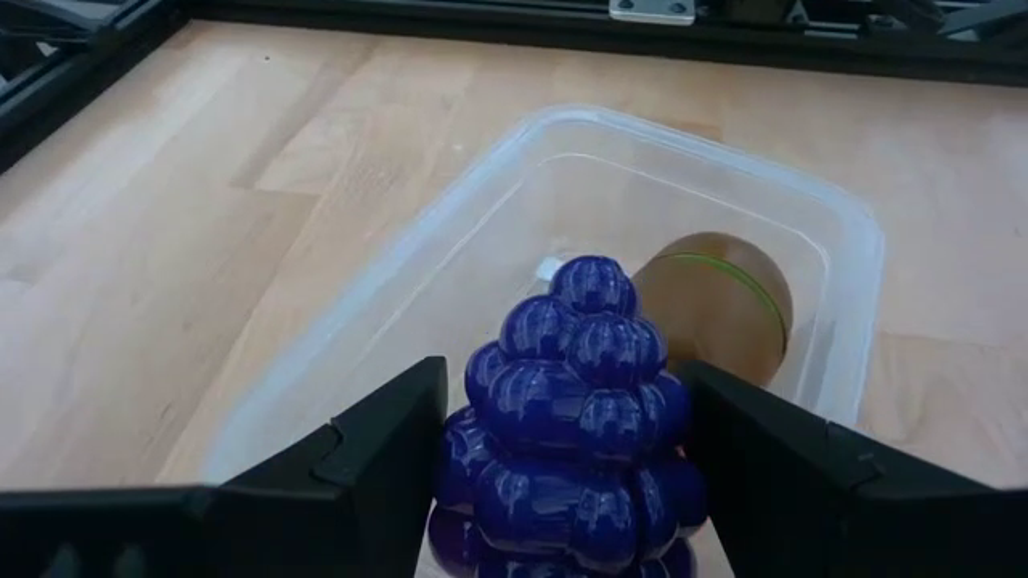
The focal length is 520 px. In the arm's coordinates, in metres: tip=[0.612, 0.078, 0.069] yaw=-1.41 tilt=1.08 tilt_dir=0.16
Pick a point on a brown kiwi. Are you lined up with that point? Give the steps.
Brown kiwi: at (717, 301)
Spot straight below the gripper: (566, 384)
Gap right in the picture ~ 0.047 m
Gap up in the picture ~ 0.038 m
Picture right, in the arm's axes = (cos(yaw), sin(yaw)) = (cos(-1.41), sin(-1.41)) = (0.160, -0.987)
Picture up, in the arm's axes = (-sin(yaw), cos(yaw)) = (0.987, 0.160)
Move = gap right * picture right + gap up * picture up = 0.047 * (0.160, -0.987) + 0.038 * (0.987, 0.160) = (0.045, -0.040) m
New position = tip + move = (0.612, 0.078) + (0.045, -0.040) = (0.657, 0.038) m
Distance to move = sqrt(0.045**2 + (-0.040)**2) = 0.060 m
Lined up (within 0.02 m)? 0.060 >= 0.02, so no
